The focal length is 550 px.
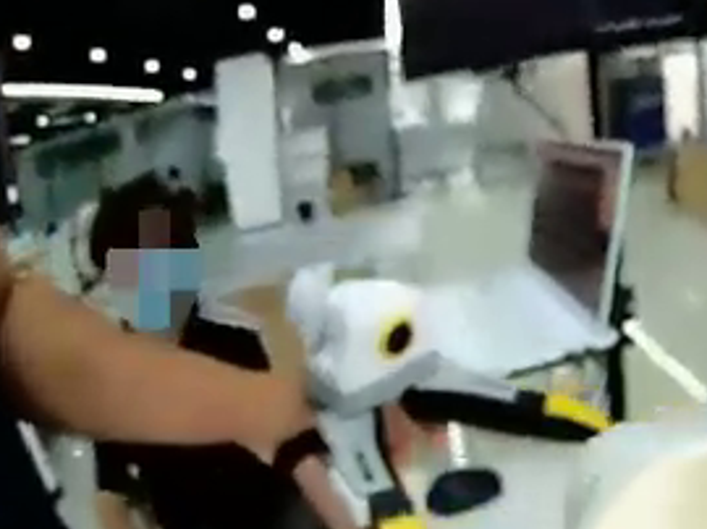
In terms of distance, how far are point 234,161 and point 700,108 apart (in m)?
4.973

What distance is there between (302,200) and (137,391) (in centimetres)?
581.2

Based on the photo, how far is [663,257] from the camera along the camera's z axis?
3.771 m

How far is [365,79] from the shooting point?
19.379 feet

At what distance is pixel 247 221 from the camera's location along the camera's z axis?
6209 millimetres

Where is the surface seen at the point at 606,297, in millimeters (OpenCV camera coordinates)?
(302, 39, 617)

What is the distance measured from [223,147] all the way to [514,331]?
5.794 meters

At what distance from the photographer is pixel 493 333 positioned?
741 millimetres

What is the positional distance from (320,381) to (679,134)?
566.2 centimetres

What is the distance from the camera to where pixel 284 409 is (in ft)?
1.144

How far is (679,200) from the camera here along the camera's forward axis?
451.7cm

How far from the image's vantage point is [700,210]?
4362mm

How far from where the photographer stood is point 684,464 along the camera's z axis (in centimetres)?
8.2

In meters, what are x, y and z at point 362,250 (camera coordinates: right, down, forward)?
(0.037, -0.059, 2.319)

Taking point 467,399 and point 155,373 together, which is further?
point 155,373

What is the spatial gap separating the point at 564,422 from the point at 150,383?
0.961ft

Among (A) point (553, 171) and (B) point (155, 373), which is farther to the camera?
(A) point (553, 171)

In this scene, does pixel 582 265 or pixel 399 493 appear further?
pixel 582 265

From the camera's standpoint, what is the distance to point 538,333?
2.307 ft

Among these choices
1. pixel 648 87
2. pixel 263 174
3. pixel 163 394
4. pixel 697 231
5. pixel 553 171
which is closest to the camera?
pixel 163 394

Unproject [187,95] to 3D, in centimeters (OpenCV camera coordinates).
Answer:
(-198.9, -183.5, 589.9)

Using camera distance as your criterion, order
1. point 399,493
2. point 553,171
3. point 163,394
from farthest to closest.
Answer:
point 553,171
point 163,394
point 399,493

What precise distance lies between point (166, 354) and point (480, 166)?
5.723 metres
